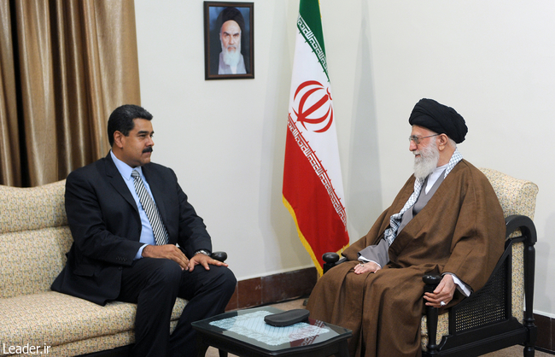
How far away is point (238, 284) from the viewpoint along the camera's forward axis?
449cm

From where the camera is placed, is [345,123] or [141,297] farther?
[345,123]

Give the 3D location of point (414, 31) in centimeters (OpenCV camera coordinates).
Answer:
(95, -102, 411)

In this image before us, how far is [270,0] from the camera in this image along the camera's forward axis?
4523 millimetres

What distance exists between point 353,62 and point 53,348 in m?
2.98

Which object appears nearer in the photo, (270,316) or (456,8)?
(270,316)

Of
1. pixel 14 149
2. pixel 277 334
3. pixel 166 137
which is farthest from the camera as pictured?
pixel 166 137

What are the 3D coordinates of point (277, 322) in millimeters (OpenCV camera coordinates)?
(-2, 618, 2537)

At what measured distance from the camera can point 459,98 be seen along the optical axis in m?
3.84

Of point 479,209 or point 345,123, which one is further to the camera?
point 345,123

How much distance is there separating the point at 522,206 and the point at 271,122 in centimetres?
212

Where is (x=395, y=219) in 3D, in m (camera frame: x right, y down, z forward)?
(0.66, 0.23, 3.30)

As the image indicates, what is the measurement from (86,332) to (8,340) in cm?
34

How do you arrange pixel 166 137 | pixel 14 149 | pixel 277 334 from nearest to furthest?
pixel 277 334, pixel 14 149, pixel 166 137

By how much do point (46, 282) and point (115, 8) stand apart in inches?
67.9

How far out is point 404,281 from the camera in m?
2.87

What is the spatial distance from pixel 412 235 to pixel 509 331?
69cm

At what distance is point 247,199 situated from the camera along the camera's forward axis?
455 centimetres

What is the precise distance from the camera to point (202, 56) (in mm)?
4246

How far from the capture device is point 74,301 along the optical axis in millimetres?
2996

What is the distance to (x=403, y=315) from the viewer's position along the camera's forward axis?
274 centimetres

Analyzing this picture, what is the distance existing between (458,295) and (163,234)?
1.63 metres

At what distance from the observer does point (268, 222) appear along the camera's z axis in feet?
15.3
